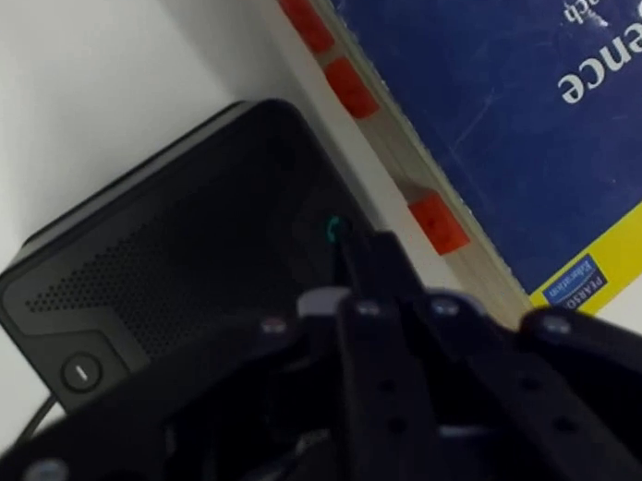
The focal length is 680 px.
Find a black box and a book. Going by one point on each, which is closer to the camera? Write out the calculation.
Black box: pixel (199, 238), depth ≈ 22.4 cm
Book: pixel (476, 53), depth ≈ 26.0 cm
Depths: 22.4 < 26.0
Closer to the camera: black box
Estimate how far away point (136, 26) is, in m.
0.284
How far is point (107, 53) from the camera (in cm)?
28.3
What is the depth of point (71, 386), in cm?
22.1
